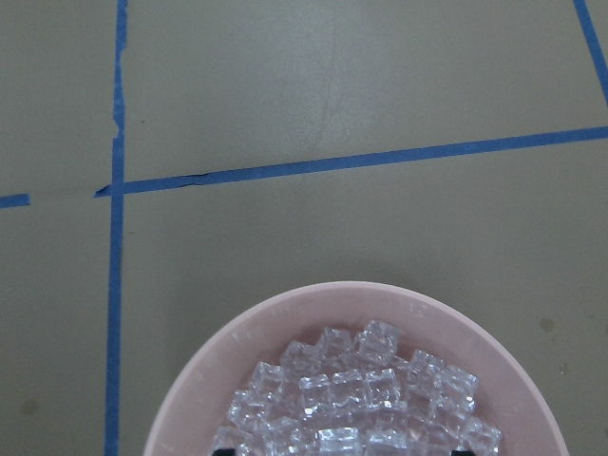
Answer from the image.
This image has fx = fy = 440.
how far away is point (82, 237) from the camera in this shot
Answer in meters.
About 0.344 meters
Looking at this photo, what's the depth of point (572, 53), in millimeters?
About 370 millimeters
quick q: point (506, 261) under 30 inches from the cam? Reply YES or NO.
YES
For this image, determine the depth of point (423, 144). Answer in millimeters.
About 353 millimeters
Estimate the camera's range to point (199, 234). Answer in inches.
About 13.4 inches
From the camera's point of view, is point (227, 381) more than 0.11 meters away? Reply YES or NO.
YES
